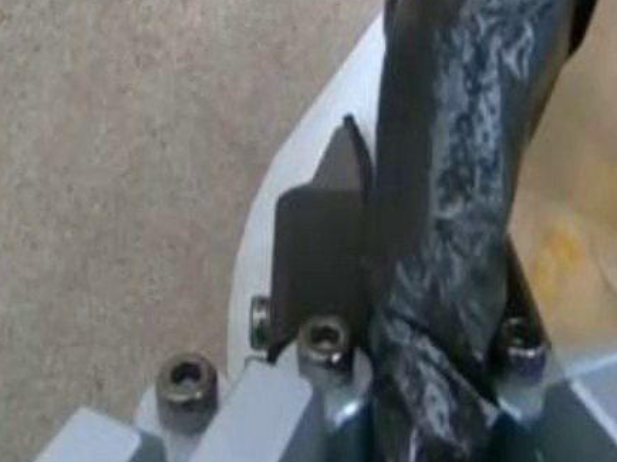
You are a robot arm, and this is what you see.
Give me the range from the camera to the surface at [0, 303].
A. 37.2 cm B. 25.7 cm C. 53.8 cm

A.

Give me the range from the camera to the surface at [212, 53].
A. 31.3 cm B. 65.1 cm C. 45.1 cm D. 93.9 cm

C.

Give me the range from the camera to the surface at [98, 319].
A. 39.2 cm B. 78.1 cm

A.

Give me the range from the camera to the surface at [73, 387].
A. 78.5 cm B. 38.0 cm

B.

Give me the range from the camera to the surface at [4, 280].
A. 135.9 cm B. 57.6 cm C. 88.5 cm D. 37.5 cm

D.

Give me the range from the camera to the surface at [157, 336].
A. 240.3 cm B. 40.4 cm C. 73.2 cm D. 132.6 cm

B.

